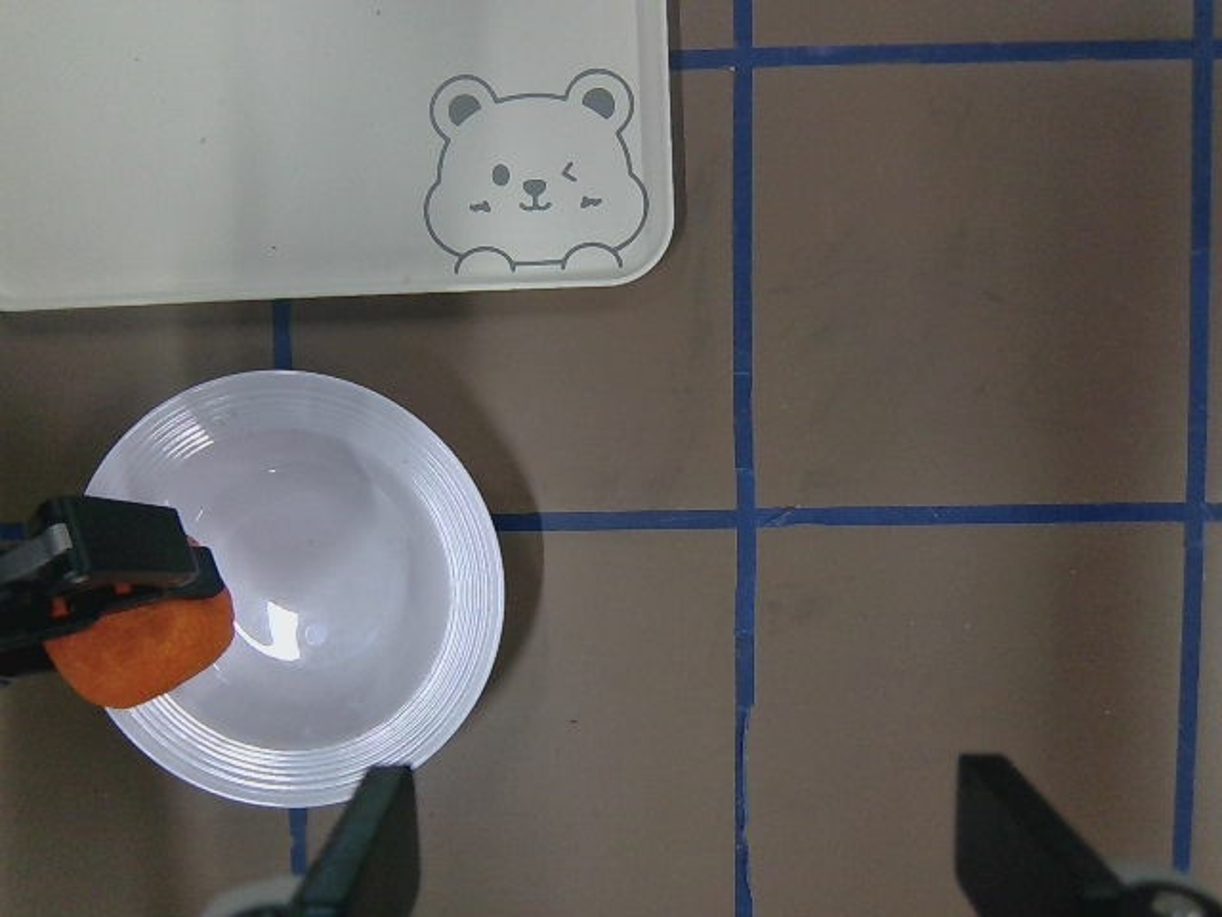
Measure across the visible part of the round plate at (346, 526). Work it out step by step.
Physical span ≈ 22.5 cm
Edge pixels: (280, 372), (321, 803)
Apparent span = √((321 - 280)² + (803 - 372)²) = 433 px
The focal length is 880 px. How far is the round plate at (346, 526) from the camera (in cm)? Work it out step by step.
Distance from the camera = focal length · physical span / apparent span = 880 · 22.5 / 433 = 45.7 cm
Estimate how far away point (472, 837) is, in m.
0.479
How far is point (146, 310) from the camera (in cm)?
46.4
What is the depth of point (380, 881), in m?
0.125
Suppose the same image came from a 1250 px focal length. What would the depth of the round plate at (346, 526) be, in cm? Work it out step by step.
Distance from the camera = focal length · physical span / apparent span = 1250 · 22.5 / 433 = 65.0 cm
